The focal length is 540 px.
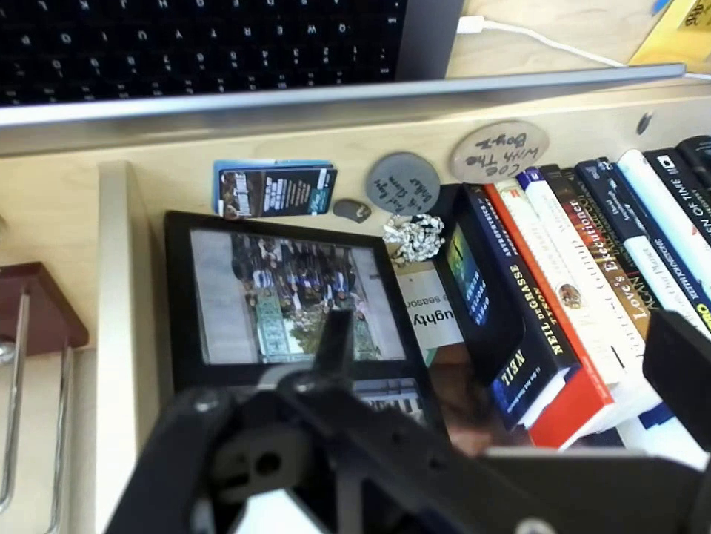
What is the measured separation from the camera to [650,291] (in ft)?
1.45

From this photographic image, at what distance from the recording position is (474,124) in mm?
434

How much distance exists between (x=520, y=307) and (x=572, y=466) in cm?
36.3

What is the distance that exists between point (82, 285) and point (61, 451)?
138mm

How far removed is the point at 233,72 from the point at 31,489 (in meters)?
0.36

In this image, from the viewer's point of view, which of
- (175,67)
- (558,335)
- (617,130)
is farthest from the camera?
(617,130)

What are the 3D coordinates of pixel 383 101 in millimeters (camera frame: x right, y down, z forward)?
(20, -120, 394)

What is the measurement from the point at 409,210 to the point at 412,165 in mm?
52

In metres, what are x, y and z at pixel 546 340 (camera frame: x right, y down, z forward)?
(0.151, 0.058, 0.418)

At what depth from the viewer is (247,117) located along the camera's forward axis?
0.37m

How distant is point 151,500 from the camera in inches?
3.35

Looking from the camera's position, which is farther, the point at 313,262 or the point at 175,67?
the point at 313,262

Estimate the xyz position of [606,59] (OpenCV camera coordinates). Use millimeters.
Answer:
(206, -170, 433)

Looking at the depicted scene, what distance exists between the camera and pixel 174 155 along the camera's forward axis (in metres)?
0.38

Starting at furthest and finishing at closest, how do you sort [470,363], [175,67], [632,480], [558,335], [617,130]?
[470,363] → [617,130] → [558,335] → [175,67] → [632,480]

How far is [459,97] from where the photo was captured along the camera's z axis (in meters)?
0.42

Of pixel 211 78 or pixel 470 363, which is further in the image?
pixel 470 363

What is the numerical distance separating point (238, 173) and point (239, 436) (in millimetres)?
324

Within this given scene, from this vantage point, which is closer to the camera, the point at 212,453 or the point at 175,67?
the point at 212,453

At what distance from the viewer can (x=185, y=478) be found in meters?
0.09

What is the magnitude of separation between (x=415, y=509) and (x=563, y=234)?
0.43 meters

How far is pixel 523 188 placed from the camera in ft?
1.63

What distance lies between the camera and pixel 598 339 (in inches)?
16.33
